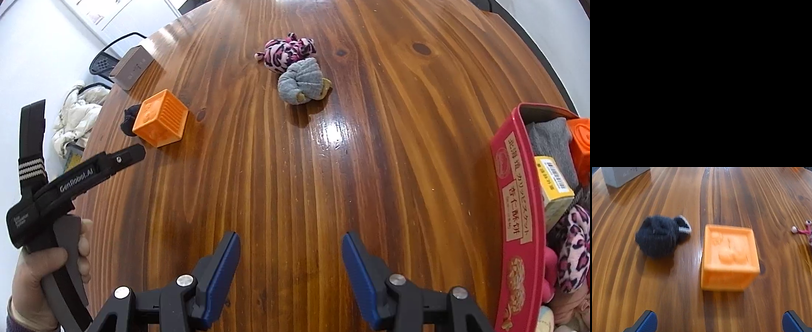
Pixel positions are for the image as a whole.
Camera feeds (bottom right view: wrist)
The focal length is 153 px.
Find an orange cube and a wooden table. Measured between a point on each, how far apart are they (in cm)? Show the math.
Orange cube: pixel (729, 258), depth ≈ 14.4 cm
Wooden table: pixel (742, 180), depth ≈ 31.8 cm
Difference in the image plane ≈ 20.3 cm
Depth difference = 31.8 - 14.4 = 17.4 cm
Distance = √(difference in the image plane² + depth difference²) = √(20.3² + 17.4²) = 26.7 cm
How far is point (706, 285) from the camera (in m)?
0.169
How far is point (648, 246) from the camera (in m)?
0.155
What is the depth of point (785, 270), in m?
0.212
